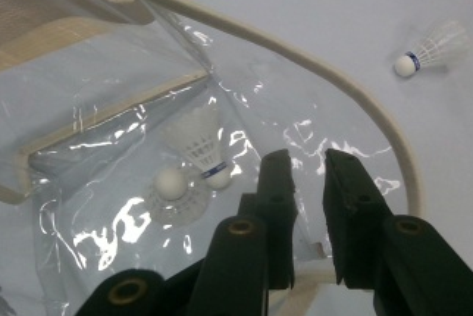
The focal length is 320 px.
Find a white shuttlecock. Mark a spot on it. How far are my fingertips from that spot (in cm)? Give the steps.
Where the fingertips would meet: at (303, 178), depth ≈ 11.4 cm
White shuttlecock: at (444, 46), depth ≈ 37.6 cm
Ahead = object depth - fingertip depth = 37.6 - 11.4 = 26.2 cm
Right of the fingertips ≈ 19.0 cm
Down from the fingertips ≈ -14.0 cm
Straight-line distance = √(ahead² + right² + down²) = √(26.2² + 19.0² + (-14.0)²) = 35.3 cm
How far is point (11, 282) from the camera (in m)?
0.278
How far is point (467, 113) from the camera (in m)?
0.413
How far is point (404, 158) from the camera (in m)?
0.139
